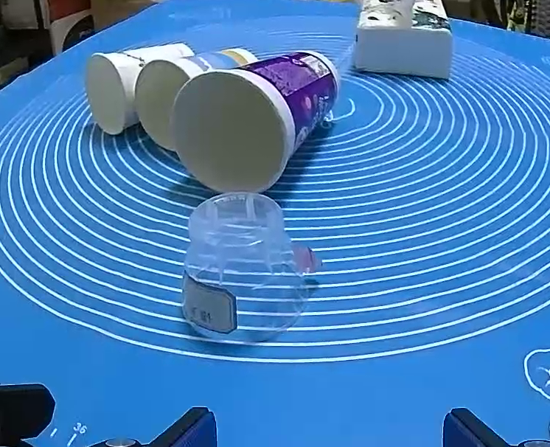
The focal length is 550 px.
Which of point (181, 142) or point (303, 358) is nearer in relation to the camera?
point (303, 358)

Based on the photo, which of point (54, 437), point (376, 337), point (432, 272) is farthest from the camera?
point (432, 272)

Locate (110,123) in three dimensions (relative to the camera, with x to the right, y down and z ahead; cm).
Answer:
(-13.3, -8.2, 42.7)

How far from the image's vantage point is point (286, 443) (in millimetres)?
210

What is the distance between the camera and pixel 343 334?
0.840ft

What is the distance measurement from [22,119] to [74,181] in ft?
0.505

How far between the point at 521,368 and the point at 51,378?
0.224 meters

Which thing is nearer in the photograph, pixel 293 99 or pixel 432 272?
pixel 432 272

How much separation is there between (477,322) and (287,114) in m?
0.157

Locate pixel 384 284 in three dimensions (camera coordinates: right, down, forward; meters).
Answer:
(0.057, 0.031, 0.282)

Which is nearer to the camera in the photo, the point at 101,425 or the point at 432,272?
the point at 101,425

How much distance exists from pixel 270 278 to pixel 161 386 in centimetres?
7.2

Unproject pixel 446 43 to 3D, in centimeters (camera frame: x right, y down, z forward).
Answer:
(15.5, -17.3, 48.0)

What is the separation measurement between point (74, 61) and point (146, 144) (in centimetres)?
26.6

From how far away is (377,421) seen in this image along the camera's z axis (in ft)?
0.705

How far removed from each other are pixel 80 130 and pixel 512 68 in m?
0.431

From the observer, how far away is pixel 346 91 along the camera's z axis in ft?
1.575

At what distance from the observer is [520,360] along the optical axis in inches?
9.22

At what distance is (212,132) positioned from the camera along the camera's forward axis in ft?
1.102

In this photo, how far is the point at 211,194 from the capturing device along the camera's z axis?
1.176 ft

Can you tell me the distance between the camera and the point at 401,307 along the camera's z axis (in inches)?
10.53

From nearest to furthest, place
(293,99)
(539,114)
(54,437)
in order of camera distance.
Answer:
(54,437)
(293,99)
(539,114)

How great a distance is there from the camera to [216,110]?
32.7cm
